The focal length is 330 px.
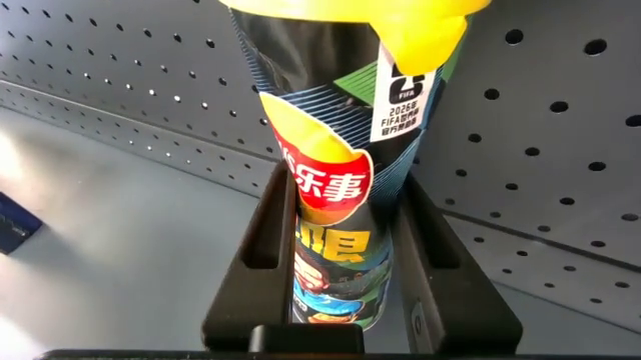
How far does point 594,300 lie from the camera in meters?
0.211

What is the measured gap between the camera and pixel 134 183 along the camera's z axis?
33.9 centimetres

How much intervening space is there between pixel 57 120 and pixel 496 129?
430mm

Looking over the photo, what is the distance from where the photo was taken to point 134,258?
291mm

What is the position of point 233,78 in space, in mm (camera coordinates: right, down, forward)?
(-54, -65, 207)

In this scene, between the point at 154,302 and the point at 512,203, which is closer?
the point at 512,203

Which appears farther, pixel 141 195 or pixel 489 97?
pixel 141 195

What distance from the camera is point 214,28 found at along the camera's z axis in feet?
0.604

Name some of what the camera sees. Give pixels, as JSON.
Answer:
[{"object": "can", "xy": [335, 171]}]

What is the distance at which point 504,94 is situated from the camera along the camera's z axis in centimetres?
14.0

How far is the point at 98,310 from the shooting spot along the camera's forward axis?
263mm

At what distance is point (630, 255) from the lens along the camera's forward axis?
18.0cm

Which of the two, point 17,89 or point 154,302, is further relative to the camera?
point 17,89

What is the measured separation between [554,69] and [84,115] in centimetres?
38.2

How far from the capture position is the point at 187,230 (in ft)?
0.992

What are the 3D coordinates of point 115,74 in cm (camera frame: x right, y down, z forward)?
(-15.7, -8.3, 25.1)

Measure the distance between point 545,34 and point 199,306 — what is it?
0.267m

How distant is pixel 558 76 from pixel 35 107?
0.470 meters
